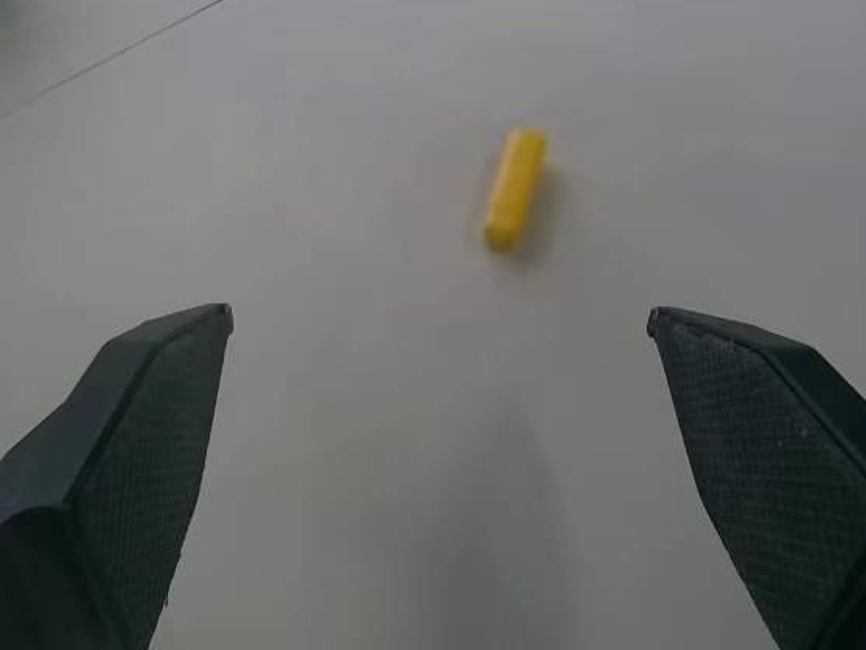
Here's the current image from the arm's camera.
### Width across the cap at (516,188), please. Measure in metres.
0.012 metres

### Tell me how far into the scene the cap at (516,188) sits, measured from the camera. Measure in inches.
6.4 inches

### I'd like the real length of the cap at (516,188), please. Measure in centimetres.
3.6 centimetres

